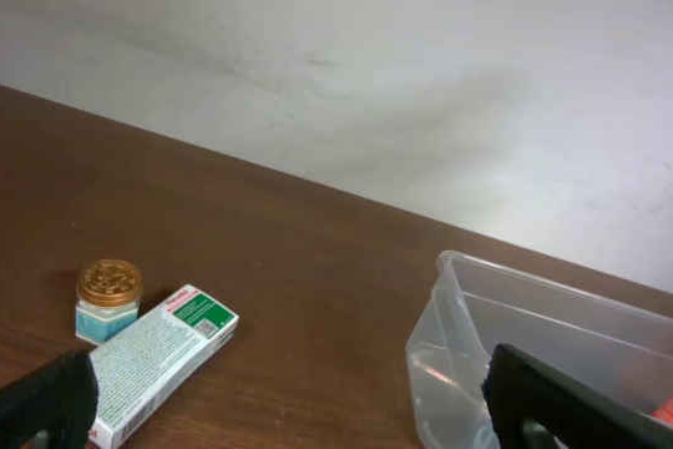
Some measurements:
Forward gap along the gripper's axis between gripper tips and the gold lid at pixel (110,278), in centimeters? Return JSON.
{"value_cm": 15.3}

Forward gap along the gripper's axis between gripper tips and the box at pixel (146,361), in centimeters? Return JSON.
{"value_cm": 11.5}

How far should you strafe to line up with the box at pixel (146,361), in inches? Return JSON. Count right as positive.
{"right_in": -3.6}

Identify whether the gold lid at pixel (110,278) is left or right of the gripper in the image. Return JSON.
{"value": "left"}

